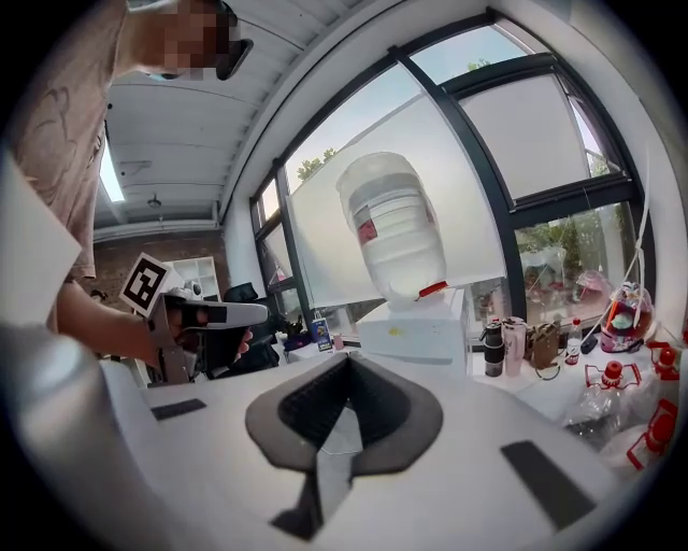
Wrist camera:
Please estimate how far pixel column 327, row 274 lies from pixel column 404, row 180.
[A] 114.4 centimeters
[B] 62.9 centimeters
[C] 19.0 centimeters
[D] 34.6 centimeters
[A]

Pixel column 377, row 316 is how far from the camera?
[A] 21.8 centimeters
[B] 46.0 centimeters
[B]

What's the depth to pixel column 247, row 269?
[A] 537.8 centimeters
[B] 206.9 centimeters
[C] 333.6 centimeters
[B]

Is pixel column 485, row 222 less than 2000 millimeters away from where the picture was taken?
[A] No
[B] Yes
[B]

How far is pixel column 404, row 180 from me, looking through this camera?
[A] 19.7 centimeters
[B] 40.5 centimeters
[B]

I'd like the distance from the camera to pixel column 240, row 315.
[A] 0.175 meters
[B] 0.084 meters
[A]

